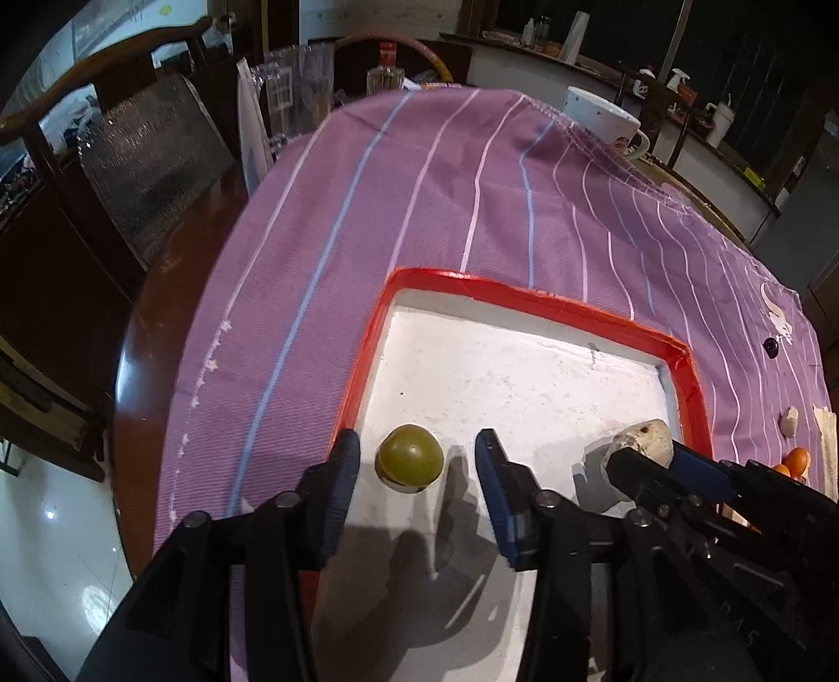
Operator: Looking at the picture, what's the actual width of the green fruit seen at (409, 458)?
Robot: 3cm
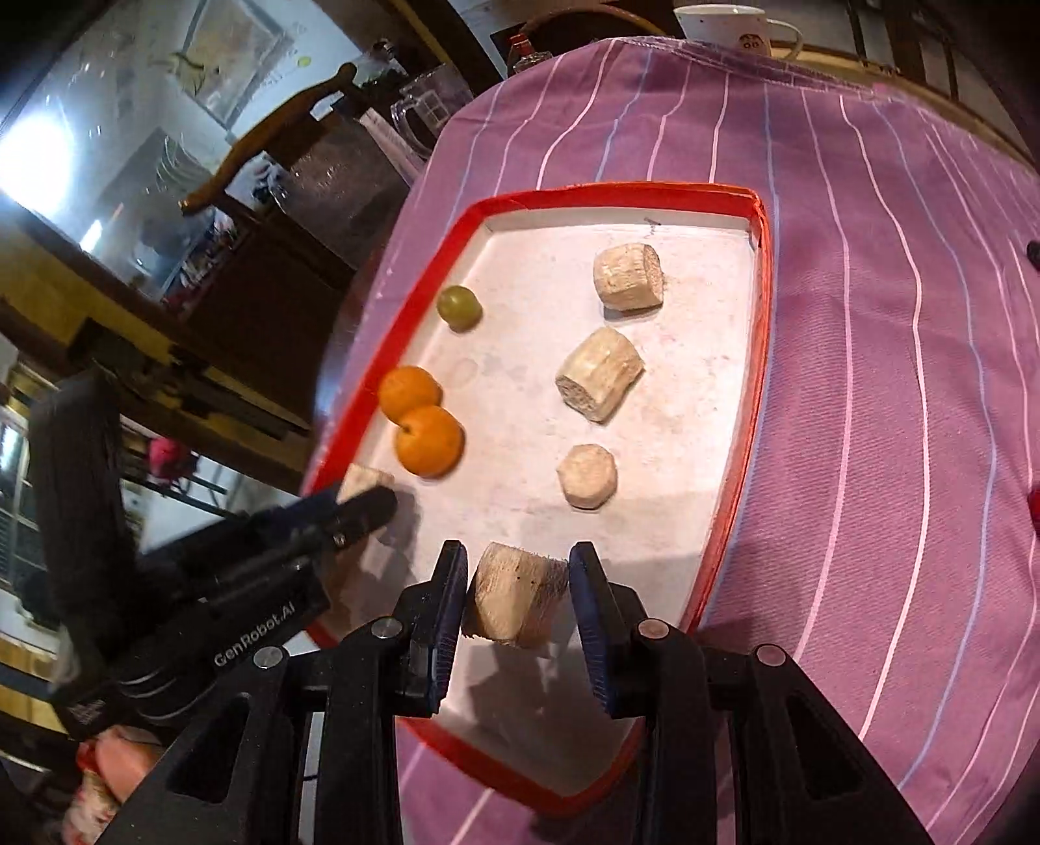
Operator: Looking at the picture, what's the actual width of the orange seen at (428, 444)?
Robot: 3cm
